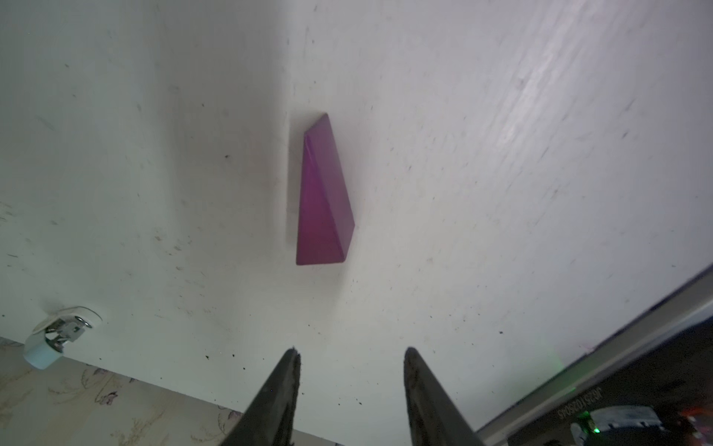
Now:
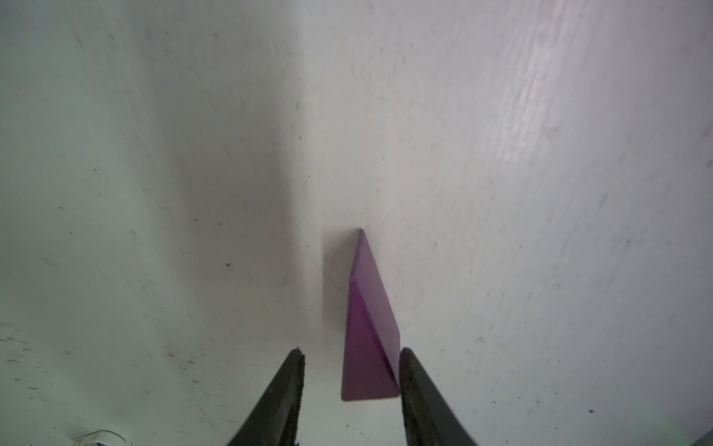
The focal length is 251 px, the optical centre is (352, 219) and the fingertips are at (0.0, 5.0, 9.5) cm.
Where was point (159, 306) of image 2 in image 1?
[154, 188]
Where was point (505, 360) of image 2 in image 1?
[446, 281]
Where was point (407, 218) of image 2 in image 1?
[391, 139]
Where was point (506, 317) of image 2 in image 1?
[453, 243]
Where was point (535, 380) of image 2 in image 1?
[465, 301]
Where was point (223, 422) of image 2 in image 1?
[199, 310]
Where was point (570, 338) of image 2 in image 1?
[498, 269]
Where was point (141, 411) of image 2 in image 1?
[121, 292]
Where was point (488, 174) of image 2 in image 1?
[464, 111]
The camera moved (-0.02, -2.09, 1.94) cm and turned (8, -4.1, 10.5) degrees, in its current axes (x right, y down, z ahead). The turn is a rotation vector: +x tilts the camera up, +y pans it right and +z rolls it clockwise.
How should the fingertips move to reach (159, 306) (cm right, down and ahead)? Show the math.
Same point in image 1: (154, 188)
Lens distortion: small, but non-square pixels can throw off triangulation
Depth by eye ≈ 14.2 cm
Right of the camera ≈ -10.9 cm
Down from the camera ≈ 4.6 cm
From the fingertips = (right, down, depth) - fingertips = (-10.9, 4.6, 14.2) - (0.0, 5.0, 9.5) = (-10.9, -0.4, 4.7) cm
Between the fingers? no
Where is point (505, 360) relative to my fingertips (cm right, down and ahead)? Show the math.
Same point in image 1: (446, 281)
Lens distortion: small
Corrected for the turn = (446, 281) rotated by (-8, 4.1, -10.5) degrees = (485, 301)
Parallax in y = 301 - 360 = -59 px
Pixels from centre = 301 - 219 = 82 px
Depth = (focal length · move down - pixels from centre · move ahead) / parallax = (251 · (-2.09) - 82 · 1.94) / (-59) = (-524.59 - 159.08) / (-59) = -683.67 / (-59) = 11.6 cm
Right of the camera ≈ 7.1 cm
Down from the camera ≈ 6.1 cm
From the fingertips = (right, down, depth) - fingertips = (7.1, 6.1, 11.6) - (0.0, 5.0, 9.5) = (7.1, 1.1, 2.1) cm
Between the fingers? no
